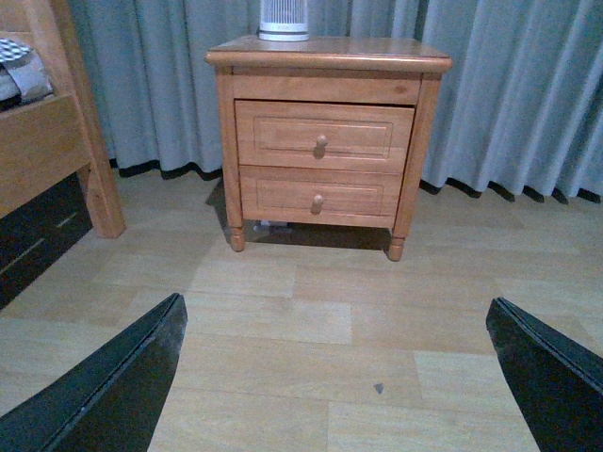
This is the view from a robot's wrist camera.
Prompt: What distance separates point <169, 72> from point <40, 60>, in mm?
Response: 400 mm

Prompt: what is distance of point <484, 195> to the camera
(Unit: mm)
Response: 1324 mm

Prompt: depth of point <509, 121>
(Unit: mm)
Response: 1174 mm

Prompt: Camera distance of point <144, 40>, in mm?
Response: 1059 mm

Prompt: Find the depth of point <169, 72>. (Unit: mm)
Response: 1120 mm

